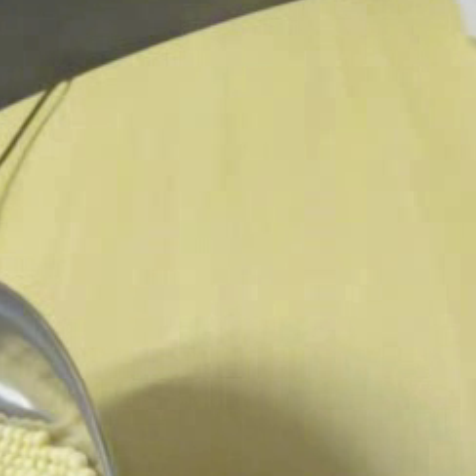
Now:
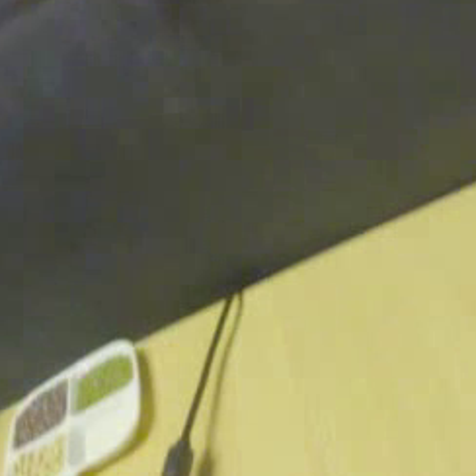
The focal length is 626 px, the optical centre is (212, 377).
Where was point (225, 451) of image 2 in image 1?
out of view
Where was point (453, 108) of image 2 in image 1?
out of view
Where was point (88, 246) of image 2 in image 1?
out of view
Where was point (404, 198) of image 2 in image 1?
[222, 9]
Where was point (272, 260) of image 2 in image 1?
[92, 56]
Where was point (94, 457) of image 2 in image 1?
out of view
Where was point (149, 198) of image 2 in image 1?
out of view
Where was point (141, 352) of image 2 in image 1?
out of view
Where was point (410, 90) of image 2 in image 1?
out of view
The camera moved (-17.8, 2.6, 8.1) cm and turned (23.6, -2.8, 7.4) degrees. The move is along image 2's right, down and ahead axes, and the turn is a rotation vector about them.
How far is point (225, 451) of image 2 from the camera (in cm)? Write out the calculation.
Same point in image 1: out of view, so can't triangulate
Depth ≈ 46.1 cm
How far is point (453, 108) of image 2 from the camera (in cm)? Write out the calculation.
Same point in image 1: out of view, so can't triangulate
Depth ≈ 46.4 cm
